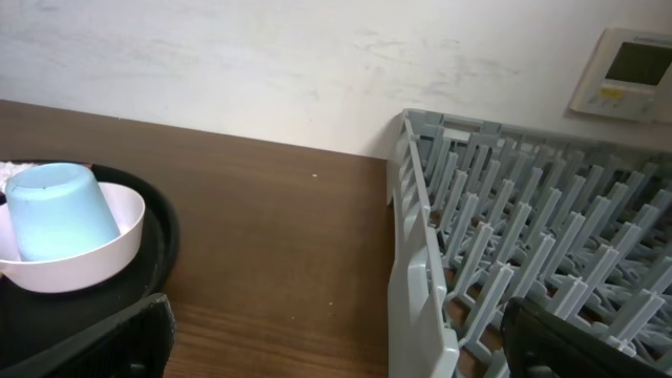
**Question:** Where is the blue cup located with respect to the camera? Answer as x, y, z in inches, with axes x forward, y left, z up.
**Answer:** (10.2, 8.1, -1.1)

